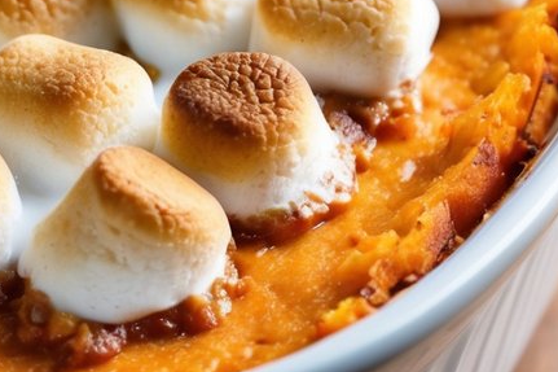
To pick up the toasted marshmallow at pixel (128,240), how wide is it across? 3.0 cm
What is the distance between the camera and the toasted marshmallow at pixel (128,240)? 41.9 cm
